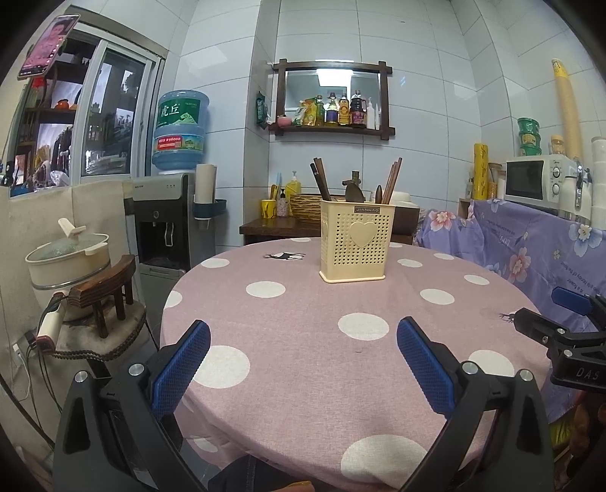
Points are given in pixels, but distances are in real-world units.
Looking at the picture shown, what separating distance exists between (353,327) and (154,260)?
1.016m

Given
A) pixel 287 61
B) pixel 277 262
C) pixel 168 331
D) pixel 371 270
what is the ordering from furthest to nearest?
pixel 287 61 → pixel 277 262 → pixel 371 270 → pixel 168 331

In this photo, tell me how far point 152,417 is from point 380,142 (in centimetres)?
151.8

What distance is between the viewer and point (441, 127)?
3.816ft

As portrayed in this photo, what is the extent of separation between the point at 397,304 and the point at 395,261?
9.72 inches

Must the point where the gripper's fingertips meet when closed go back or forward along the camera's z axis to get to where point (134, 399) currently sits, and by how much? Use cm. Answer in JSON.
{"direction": "back", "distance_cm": 8.5}

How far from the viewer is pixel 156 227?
35.25 inches

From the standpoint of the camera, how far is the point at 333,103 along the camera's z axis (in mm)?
1174

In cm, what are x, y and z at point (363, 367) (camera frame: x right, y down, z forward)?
(6.4, 12.0, 22.1)

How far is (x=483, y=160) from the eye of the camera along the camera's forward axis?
38.73 inches

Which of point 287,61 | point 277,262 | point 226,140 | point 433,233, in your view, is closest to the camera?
point 277,262

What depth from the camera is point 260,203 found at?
1.313 m

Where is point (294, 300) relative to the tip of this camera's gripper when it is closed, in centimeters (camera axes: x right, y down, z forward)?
(-1.4, 4.0, 24.0)

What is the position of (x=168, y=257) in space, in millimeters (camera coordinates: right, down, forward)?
(-613, 17, 927)

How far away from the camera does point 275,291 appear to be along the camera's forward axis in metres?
0.400

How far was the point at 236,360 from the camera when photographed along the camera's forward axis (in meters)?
0.225

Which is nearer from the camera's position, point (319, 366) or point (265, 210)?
point (319, 366)

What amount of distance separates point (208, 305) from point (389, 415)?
29.3 cm

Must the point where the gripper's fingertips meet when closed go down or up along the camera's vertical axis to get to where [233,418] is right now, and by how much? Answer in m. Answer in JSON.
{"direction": "down", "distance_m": 0.102}

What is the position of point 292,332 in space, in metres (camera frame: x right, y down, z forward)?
(-0.015, 0.099, 0.285)

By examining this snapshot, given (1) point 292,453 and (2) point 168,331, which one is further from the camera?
(2) point 168,331

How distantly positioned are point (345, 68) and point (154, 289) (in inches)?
66.51

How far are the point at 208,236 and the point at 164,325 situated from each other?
87.7 centimetres

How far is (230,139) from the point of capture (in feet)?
3.273

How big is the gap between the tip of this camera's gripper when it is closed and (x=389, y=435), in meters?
0.131

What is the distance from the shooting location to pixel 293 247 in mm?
688

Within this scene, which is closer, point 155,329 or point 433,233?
point 433,233
